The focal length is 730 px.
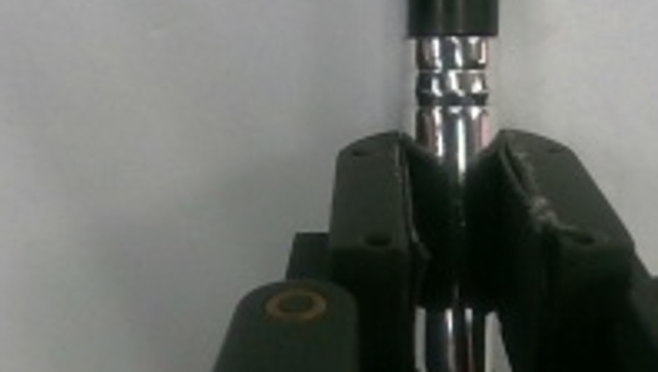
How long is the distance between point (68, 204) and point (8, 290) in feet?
0.058

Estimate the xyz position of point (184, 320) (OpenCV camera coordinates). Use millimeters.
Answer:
(-22, 21, 113)

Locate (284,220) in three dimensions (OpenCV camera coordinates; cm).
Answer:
(-0.6, 0.5, 10.8)

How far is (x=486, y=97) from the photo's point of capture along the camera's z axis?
0.285ft

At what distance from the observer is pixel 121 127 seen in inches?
4.28

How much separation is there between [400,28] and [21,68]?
0.055m

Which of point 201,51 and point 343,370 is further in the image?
point 201,51

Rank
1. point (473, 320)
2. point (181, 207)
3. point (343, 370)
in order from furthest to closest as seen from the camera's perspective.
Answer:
point (181, 207) → point (473, 320) → point (343, 370)

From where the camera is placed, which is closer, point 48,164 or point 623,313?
point 623,313

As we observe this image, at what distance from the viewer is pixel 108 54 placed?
0.350ft

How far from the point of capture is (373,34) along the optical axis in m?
0.102

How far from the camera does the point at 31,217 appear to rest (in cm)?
11.3

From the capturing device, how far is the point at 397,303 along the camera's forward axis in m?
0.070

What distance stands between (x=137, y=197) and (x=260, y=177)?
0.062ft

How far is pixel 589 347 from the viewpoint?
0.222 ft

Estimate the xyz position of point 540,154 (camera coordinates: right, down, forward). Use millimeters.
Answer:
(25, -4, 84)

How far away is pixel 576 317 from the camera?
2.62 inches

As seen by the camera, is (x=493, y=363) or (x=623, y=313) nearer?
(x=623, y=313)

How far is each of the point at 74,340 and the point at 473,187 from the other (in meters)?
0.069

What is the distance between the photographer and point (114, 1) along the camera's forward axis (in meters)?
0.105

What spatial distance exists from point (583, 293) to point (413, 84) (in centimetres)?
3.4

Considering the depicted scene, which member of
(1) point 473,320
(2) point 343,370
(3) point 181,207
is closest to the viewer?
(2) point 343,370
